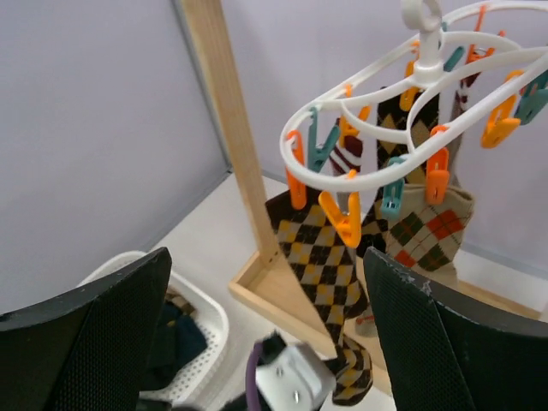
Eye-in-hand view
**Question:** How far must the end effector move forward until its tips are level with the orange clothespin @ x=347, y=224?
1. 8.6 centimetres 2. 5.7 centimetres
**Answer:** 1

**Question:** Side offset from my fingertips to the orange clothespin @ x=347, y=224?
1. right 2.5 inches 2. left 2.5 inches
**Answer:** 1

